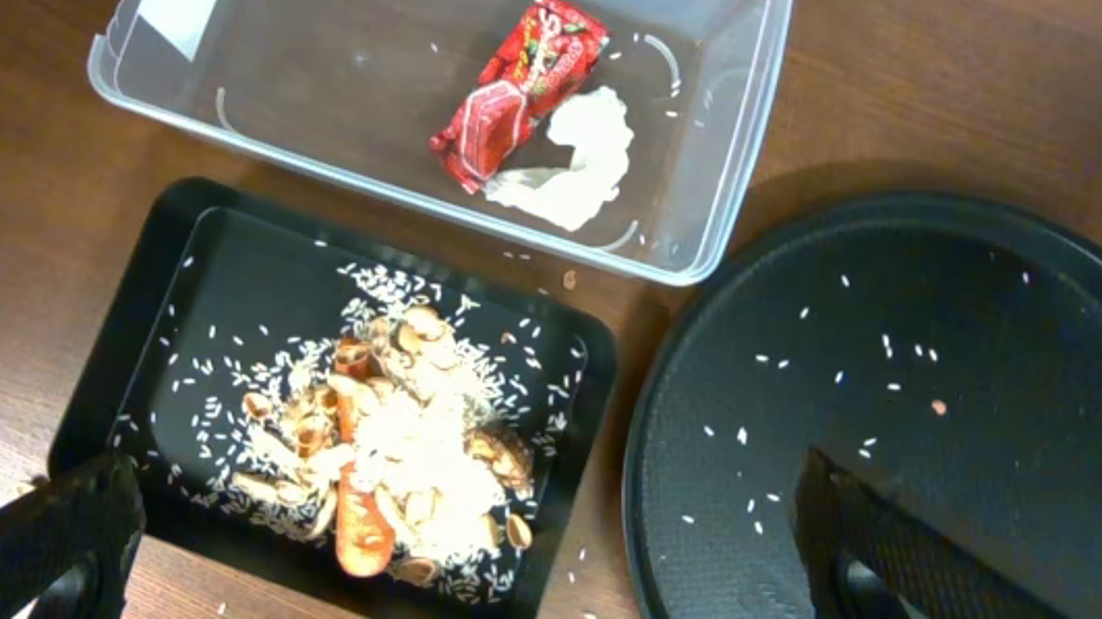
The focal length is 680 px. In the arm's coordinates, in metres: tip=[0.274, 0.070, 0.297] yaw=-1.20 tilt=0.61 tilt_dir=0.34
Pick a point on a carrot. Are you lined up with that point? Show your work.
Carrot: pixel (359, 526)
Where the gripper would land, going straight down: (458, 383)
Offset right in the picture ≈ -0.053 m
Offset up in the picture ≈ -0.077 m
Picture right, in the arm's axes = (cos(yaw), sin(yaw)) = (cos(-1.20), sin(-1.20)) = (0.362, -0.932)
Picture up, in the arm's axes = (-sin(yaw), cos(yaw)) = (0.932, 0.362)
Move = offset right × picture right + offset up × picture up = -0.053 × (0.362, -0.932) + (-0.077) × (0.932, 0.362) = (-0.091, 0.022) m
Goal = tip + move = (0.274, 0.070) + (-0.091, 0.022) = (0.183, 0.092) m
Distance to move = √((-0.091)² + 0.022²) = 0.094 m
Lined up (within 0.02 m)? 0.094 ≥ 0.02, so no
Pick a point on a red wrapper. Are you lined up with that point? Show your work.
Red wrapper: pixel (518, 77)
Where the gripper would land, going straight down: (458, 383)
Offset right in the picture ≈ 0.035 m
Offset up in the picture ≈ 0.183 m
Picture right, in the arm's axes = (cos(yaw), sin(yaw)) = (cos(-1.20), sin(-1.20)) = (0.362, -0.932)
Picture up, in the arm's axes = (-sin(yaw), cos(yaw)) = (0.932, 0.362)
Move = offset right × picture right + offset up × picture up = 0.035 × (0.362, -0.932) + 0.183 × (0.932, 0.362) = (0.183, 0.034) m
Goal = tip + move = (0.274, 0.070) + (0.183, 0.034) = (0.457, 0.104) m
Distance to move = √(0.183² + 0.034²) = 0.186 m
Lined up (within 0.02 m)? 0.186 ≥ 0.02, so no
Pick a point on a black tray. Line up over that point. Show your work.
Black tray: pixel (139, 371)
Where the gripper would land, going straight down: (458, 383)
Offset right in the picture ≈ -0.187 m
Offset up in the picture ≈ 0.004 m
Picture right, in the arm's axes = (cos(yaw), sin(yaw)) = (cos(-1.20), sin(-1.20)) = (0.362, -0.932)
Picture up, in the arm's axes = (-sin(yaw), cos(yaw)) = (0.932, 0.362)
Move = offset right × picture right + offset up × picture up = -0.187 × (0.362, -0.932) + 0.004 × (0.932, 0.362) = (-0.064, 0.176) m
Goal = tip + move = (0.274, 0.070) + (-0.064, 0.176) = (0.210, 0.246) m
Distance to move = √((-0.064)² + 0.176²) = 0.187 m
Already lined up (within 0.02 m)? 0.187 ≥ 0.02, so no
